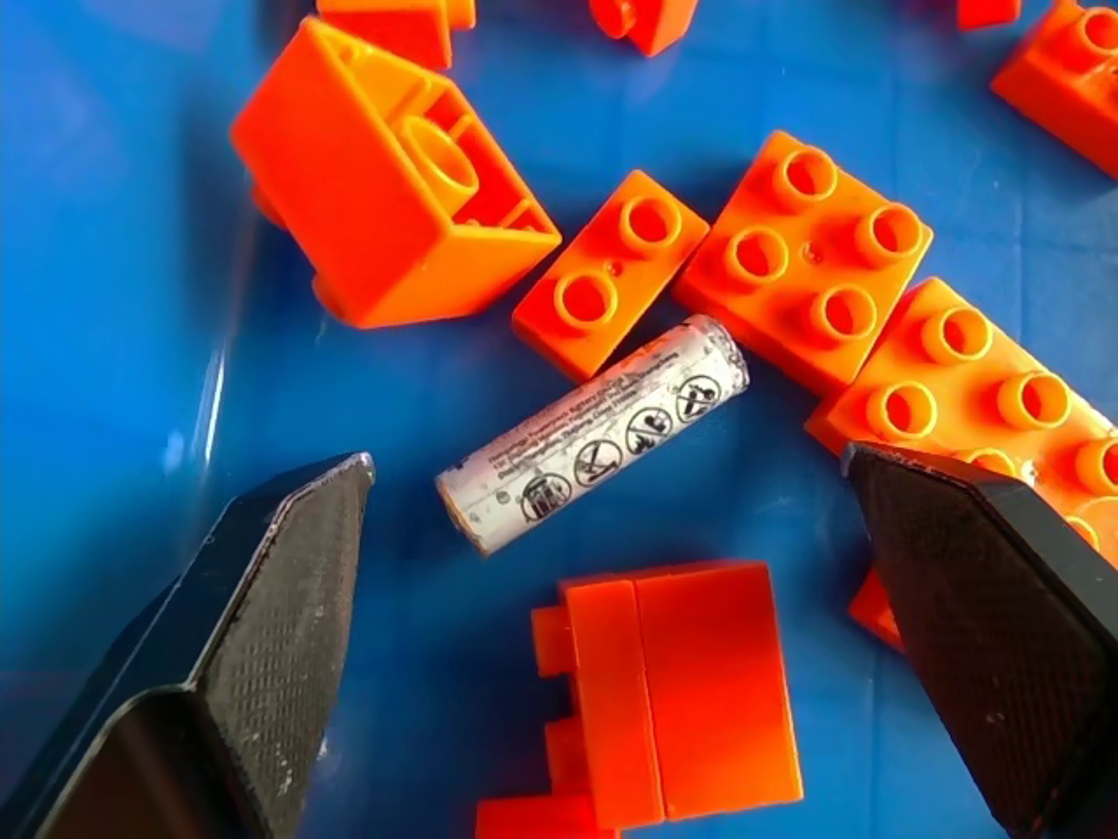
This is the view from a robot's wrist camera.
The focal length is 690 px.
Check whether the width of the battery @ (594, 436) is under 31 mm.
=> yes
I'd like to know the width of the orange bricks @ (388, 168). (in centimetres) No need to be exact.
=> 4 cm
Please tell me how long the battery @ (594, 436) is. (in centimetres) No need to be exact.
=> 5 cm
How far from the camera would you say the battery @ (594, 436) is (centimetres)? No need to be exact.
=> 10 cm
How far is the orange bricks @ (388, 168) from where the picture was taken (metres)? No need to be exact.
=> 0.09 m
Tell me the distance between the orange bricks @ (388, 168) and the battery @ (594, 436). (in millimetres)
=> 46 mm
